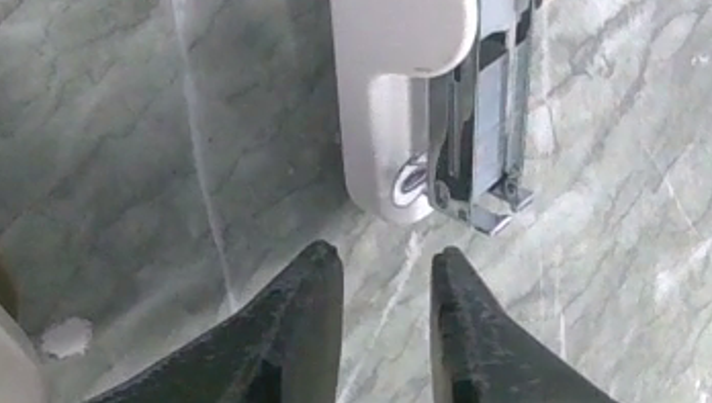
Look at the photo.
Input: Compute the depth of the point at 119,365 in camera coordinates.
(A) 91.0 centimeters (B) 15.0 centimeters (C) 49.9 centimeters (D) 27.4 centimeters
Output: B
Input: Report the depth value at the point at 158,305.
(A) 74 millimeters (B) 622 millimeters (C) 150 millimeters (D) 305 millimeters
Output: C
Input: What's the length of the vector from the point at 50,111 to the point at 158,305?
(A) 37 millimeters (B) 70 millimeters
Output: A
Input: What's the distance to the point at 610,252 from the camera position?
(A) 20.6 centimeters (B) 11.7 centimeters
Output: A
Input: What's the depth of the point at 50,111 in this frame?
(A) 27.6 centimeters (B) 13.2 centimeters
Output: B
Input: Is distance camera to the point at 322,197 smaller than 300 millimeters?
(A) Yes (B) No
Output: A
